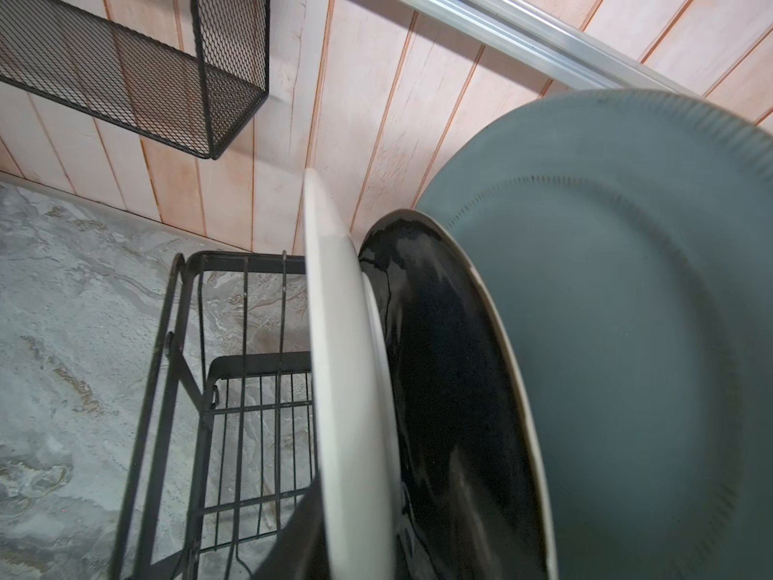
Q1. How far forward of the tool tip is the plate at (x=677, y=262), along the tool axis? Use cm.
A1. 2.4 centimetres

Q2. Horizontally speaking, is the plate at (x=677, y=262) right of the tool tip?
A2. yes

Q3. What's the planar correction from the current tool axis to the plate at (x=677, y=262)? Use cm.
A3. 8.3 centimetres to the right, 5.1 centimetres up

